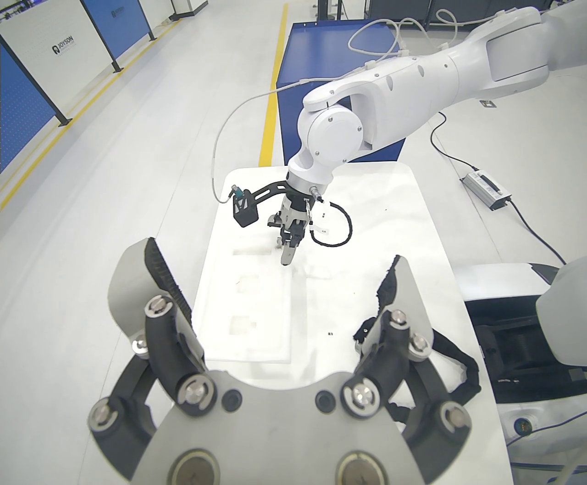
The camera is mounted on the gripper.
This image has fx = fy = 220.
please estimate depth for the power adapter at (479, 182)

That's 130.1 cm.

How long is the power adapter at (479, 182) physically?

About 28.3 cm.

